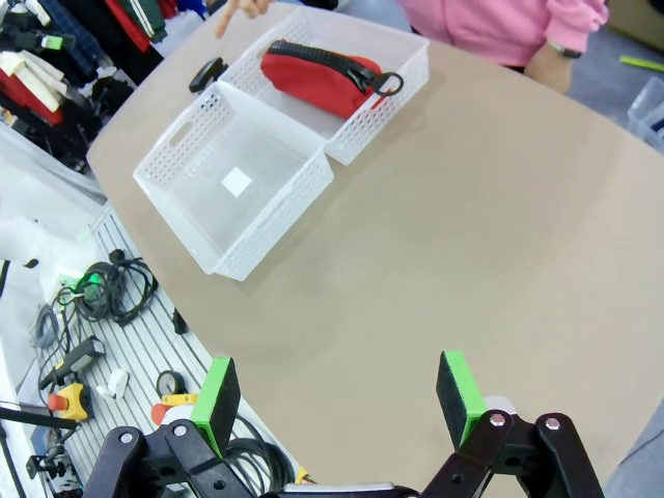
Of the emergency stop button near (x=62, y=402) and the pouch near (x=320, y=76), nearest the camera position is the pouch.
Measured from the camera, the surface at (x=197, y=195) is 59.2 centimeters away.
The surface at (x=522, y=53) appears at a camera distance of 53.2 centimeters.
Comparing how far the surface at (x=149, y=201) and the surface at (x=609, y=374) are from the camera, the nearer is the surface at (x=609, y=374).
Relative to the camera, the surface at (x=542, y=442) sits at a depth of 8.2 centimeters.
